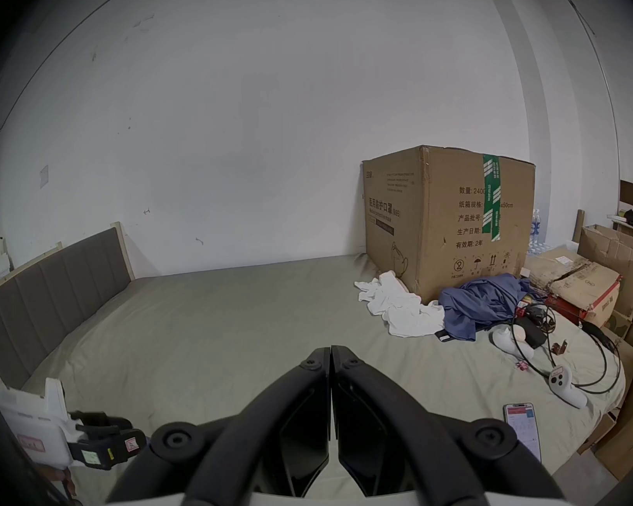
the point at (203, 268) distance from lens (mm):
1193
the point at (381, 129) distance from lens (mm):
1012
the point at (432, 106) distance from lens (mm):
961
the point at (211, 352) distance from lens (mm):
534
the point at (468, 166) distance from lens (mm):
498
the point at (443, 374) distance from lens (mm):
384
